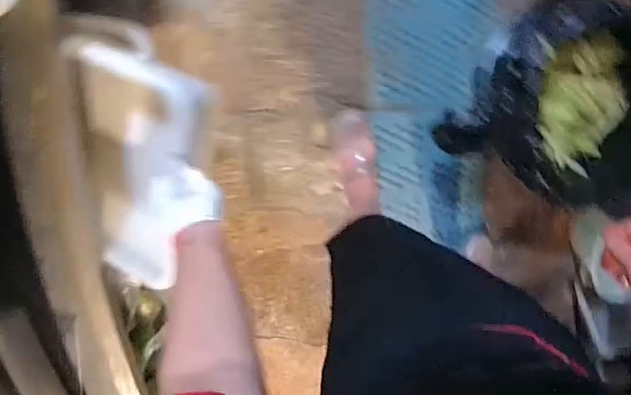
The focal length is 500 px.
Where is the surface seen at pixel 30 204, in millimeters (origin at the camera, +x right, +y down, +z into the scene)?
(-401, 24, 614)

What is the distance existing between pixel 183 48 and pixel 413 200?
1.998 feet

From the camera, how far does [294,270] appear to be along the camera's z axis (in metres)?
1.172

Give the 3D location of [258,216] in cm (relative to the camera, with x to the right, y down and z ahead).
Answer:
(-12.9, 4.4, 112.2)

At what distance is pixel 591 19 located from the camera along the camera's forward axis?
0.648m

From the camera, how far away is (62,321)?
0.695m

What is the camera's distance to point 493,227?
45.06 inches

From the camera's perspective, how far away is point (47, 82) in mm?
558

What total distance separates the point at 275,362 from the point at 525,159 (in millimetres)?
876

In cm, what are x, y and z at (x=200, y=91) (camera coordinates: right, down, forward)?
(-14.1, -12.7, 58.3)

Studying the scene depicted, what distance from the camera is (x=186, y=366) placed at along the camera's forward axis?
0.385m

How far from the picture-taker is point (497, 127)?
2.405 ft

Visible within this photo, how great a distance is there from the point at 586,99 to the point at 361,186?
483 mm

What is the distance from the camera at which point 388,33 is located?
996 millimetres

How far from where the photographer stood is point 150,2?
3.061ft
